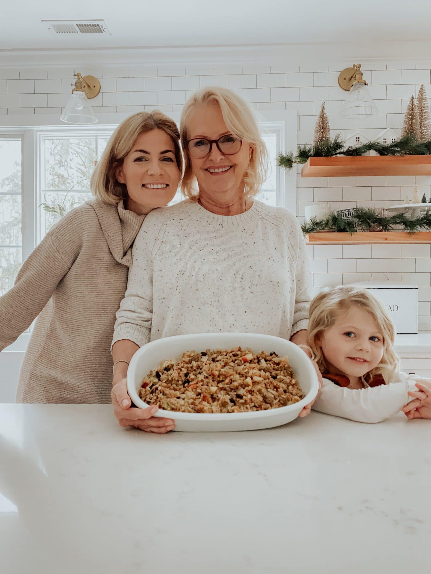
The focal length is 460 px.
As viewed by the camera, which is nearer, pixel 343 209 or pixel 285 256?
pixel 285 256

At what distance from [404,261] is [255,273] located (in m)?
2.39

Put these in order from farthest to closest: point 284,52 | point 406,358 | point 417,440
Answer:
point 284,52, point 406,358, point 417,440

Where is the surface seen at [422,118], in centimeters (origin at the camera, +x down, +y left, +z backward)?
(-110, -135, -304)

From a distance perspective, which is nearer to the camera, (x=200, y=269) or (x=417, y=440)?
(x=417, y=440)

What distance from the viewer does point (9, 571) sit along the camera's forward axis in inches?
18.9

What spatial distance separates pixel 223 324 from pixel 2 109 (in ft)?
9.96

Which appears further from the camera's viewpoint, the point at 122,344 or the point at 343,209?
the point at 343,209

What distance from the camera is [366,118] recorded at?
10.6ft

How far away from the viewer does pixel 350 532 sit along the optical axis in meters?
0.55

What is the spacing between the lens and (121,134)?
131 cm

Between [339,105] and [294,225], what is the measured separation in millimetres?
2252

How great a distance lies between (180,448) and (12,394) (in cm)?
240

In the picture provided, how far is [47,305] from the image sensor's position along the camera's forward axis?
1422mm

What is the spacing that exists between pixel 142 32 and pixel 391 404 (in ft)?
9.46

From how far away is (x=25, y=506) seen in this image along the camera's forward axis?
61 cm

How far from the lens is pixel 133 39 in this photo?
3074 millimetres

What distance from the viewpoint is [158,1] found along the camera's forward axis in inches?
103

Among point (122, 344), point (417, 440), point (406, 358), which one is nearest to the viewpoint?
point (417, 440)

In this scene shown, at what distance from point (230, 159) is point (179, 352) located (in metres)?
0.56

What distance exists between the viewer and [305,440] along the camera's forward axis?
842 mm

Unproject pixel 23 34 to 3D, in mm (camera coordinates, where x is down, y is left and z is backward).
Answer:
(-1645, 1248, -3018)

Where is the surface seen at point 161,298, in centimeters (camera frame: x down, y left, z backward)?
(3, 14, -121)
